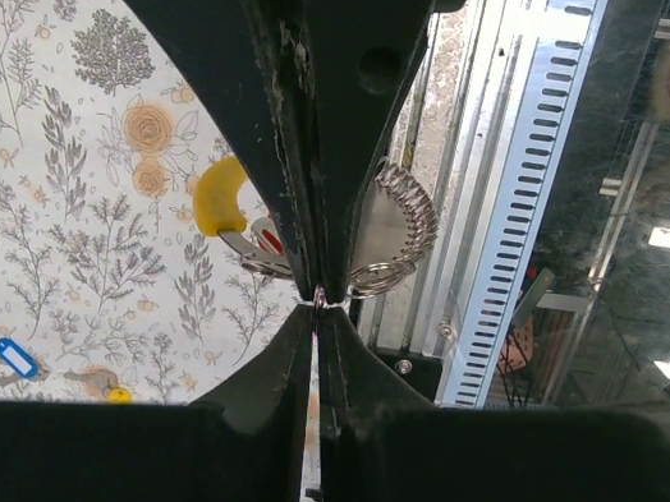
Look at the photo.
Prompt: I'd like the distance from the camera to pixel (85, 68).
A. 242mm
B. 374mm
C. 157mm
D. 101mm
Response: B.

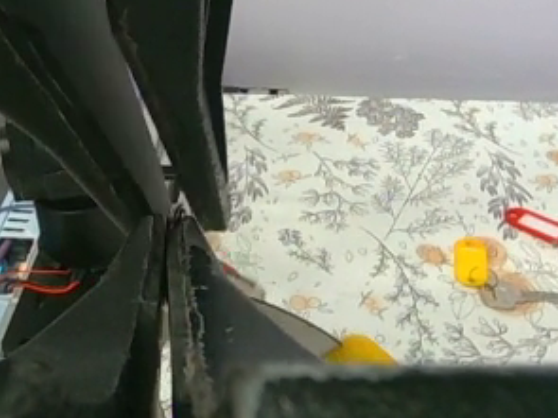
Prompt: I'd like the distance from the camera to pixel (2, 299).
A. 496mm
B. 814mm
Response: A.

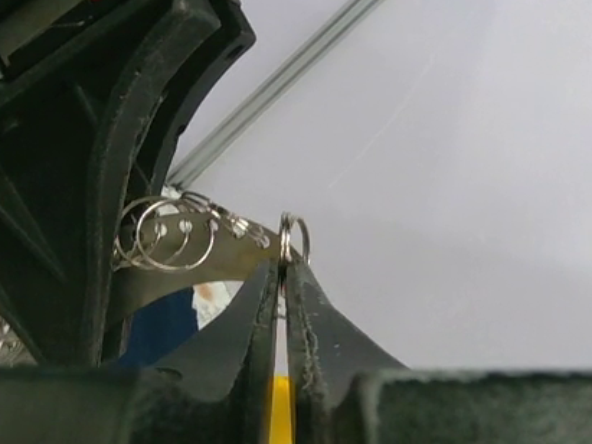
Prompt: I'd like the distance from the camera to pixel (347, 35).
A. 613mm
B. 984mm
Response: B.

